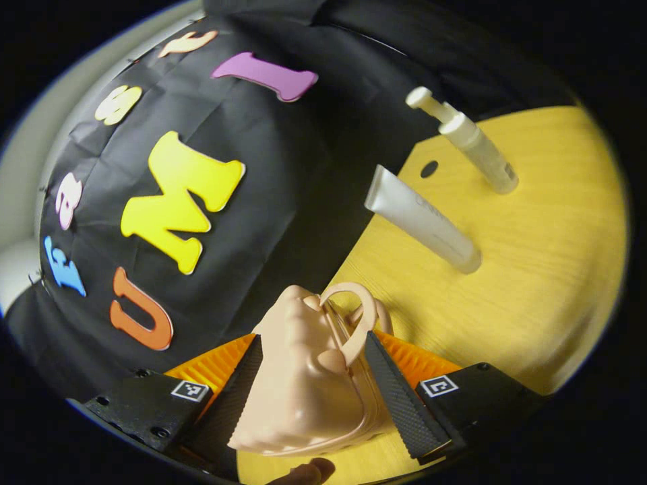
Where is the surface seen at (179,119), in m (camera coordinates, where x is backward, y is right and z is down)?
(-0.379, -0.377, -0.375)

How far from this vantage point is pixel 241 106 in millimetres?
394

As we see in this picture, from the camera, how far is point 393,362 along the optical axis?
90mm

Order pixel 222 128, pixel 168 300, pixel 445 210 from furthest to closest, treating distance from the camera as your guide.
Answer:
pixel 168 300, pixel 222 128, pixel 445 210

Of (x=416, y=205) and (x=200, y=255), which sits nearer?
(x=416, y=205)

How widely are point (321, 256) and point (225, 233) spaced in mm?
235

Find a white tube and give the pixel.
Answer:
(421, 219)

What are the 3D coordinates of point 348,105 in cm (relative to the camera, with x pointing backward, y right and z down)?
(-43.3, 6.6, -39.2)

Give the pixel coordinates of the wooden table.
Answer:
[546, 256]

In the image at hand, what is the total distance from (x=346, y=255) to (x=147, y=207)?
54.9 centimetres

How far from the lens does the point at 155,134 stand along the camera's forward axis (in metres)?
0.376

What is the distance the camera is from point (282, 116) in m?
0.417

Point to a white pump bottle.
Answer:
[472, 148]

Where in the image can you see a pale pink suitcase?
(303,384)

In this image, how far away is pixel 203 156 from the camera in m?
0.412

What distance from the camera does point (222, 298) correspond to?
0.484 m

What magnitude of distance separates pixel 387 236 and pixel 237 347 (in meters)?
0.402

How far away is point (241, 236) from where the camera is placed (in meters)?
0.462

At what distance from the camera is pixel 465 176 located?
0.325 meters

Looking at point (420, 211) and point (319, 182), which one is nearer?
point (420, 211)

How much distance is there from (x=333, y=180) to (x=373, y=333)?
0.410m
